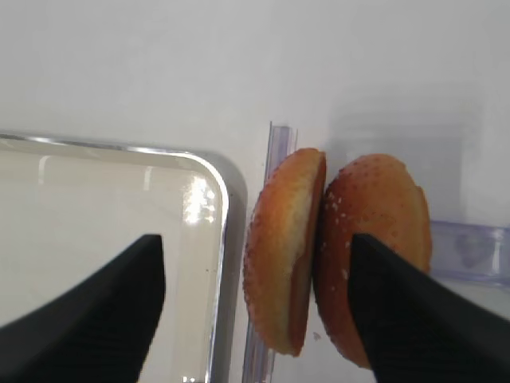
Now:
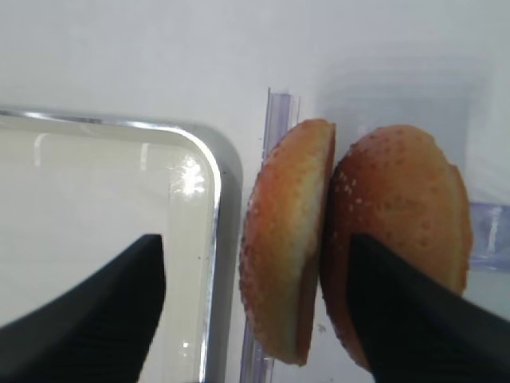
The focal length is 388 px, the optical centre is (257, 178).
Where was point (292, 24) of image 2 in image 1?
[292, 68]
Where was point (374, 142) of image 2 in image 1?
[356, 167]
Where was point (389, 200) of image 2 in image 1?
[366, 214]
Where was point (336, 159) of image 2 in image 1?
[327, 182]
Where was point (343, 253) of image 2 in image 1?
[329, 259]
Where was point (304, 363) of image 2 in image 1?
[298, 354]
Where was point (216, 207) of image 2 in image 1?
[223, 225]
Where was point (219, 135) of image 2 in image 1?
[227, 161]
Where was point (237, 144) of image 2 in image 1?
[242, 169]
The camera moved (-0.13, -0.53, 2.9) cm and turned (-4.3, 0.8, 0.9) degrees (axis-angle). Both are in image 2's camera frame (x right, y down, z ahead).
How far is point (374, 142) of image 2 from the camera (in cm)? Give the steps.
Same point in image 1: (356, 167)
Lens distortion: small
Without the rotation = (356, 167) rotated by (4.3, -0.8, -0.9) degrees = (350, 136)
Shift in x = 350 - 374 = -24 px
Pixels from centre = 350 - 257 = 93 px
Depth = (focal length * move right - pixels from centre * move ahead) / shift = (388 * (-0.13) - 93 * 2.9) / (-24) = (-50.44 - 269.7) / (-24) = -320.14 / (-24) = 13.3 cm
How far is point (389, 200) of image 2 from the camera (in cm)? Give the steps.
Same point in image 1: (366, 214)
Lens distortion: small
Without the rotation = (366, 214) rotated by (4.3, -0.8, -0.9) degrees = (360, 183)
Shift in x = 360 - 389 = -29 px
Pixels from centre = 360 - 257 = 103 px
Depth = (focal length * move right - pixels from centre * move ahead) / shift = (388 * (-0.13) - 103 * 2.9) / (-29) = (-50.44 - 298.7) / (-29) = -349.14 / (-29) = 12.0 cm
